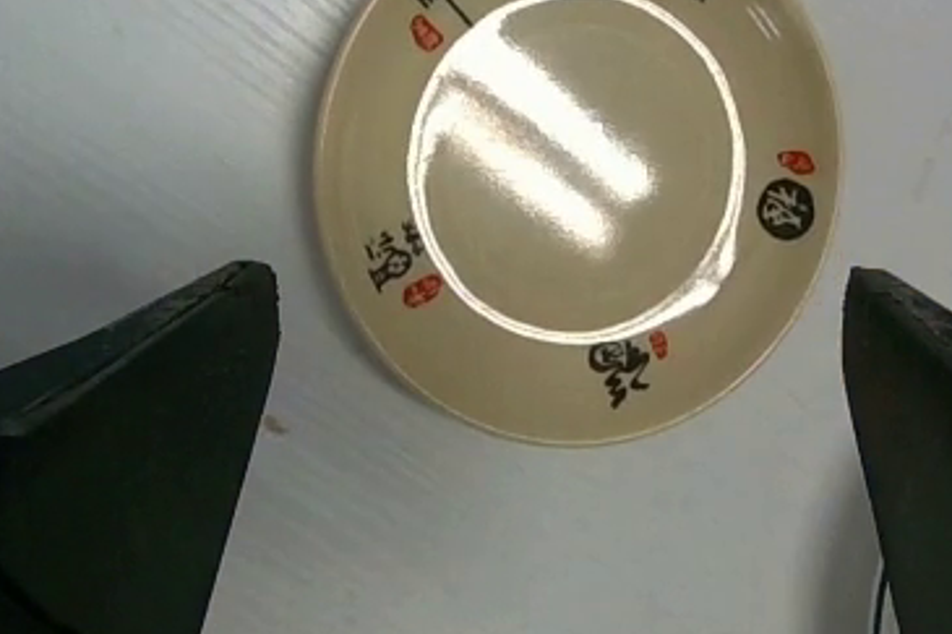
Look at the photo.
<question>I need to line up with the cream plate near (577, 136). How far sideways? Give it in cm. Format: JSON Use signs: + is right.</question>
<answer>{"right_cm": 0.1}</answer>
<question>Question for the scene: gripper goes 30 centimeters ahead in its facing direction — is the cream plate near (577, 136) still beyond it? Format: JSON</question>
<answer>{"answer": false}</answer>
